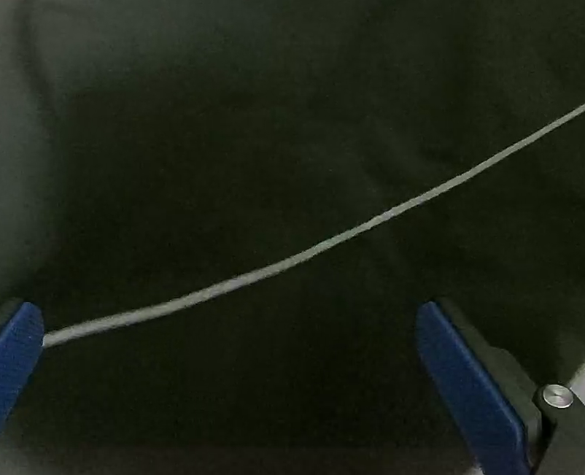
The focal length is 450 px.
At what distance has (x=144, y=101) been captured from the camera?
0.494 feet

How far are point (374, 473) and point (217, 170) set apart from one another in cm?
12.7

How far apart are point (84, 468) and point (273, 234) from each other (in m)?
0.107

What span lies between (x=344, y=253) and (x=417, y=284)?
31mm

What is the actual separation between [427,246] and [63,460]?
15.3cm

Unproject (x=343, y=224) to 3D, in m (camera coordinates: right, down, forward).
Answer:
(0.018, -0.004, 0.162)

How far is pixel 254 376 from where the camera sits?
14.8cm

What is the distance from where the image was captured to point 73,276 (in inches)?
5.43

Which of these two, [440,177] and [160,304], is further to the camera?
[440,177]

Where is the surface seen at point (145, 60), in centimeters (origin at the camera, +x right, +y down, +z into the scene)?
(-5.4, -6.5, 15.2)

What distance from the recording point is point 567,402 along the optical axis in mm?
76

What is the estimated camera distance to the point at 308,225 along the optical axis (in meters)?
0.159

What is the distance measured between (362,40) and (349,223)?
0.246 feet

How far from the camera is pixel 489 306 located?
16.7cm

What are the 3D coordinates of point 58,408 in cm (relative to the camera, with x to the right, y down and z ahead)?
(-7.6, 6.1, 13.1)

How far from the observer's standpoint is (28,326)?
0.106m

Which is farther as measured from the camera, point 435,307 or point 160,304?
point 160,304

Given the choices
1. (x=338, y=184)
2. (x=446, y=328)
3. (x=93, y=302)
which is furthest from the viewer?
(x=338, y=184)

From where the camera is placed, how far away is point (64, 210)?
140mm

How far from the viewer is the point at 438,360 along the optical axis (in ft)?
0.367

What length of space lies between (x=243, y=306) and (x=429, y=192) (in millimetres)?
83

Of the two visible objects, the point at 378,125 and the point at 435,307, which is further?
the point at 378,125

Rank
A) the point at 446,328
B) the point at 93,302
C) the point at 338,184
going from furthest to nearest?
the point at 338,184 → the point at 93,302 → the point at 446,328
